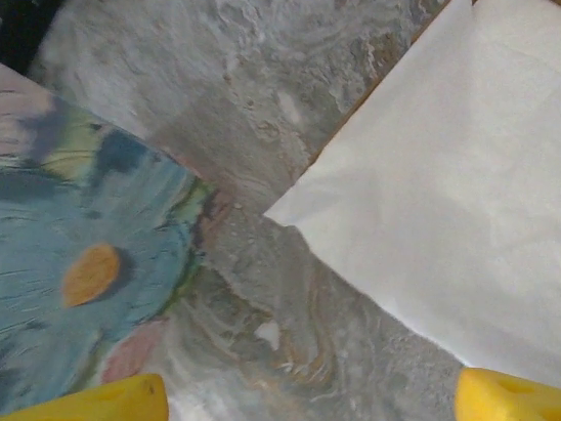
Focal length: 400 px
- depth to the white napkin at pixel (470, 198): 246 millimeters.
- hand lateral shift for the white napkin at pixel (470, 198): Right by 101 millimeters.
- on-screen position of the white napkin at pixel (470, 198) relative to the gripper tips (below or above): Above.
